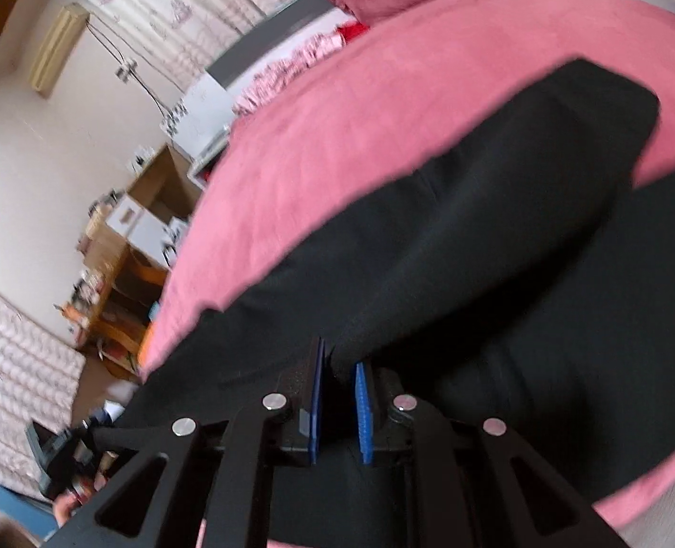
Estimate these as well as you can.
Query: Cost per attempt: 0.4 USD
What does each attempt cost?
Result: Each attempt costs 0.4 USD.
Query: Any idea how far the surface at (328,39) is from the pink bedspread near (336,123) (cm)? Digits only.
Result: 96.7
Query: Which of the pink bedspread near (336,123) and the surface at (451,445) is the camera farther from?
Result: pink bedspread near (336,123)
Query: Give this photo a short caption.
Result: Gripper handling black cloth on a bed
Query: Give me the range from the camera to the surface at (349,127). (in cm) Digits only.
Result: 42.7
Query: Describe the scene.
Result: A gripper with blue-lined jaws is at a piece of black fabric spread over a pink bed. The view is tilted, with a cluttered wooden desk and patterned curtains in the background. Part of another gripper shows at the lower left.
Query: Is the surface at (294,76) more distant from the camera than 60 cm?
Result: Yes.
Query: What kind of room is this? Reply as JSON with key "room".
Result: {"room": "bedroom"}
